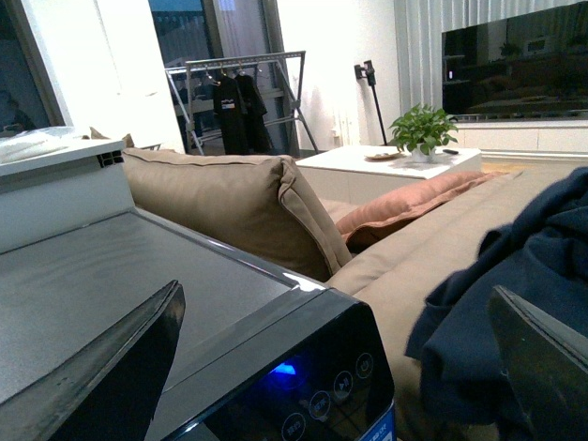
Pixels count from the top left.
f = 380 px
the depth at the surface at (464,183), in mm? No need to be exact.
Depth: 1033 mm.
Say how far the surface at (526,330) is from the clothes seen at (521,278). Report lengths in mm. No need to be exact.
That's roughly 186 mm.
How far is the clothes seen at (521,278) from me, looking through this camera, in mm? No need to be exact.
242 mm from the camera.
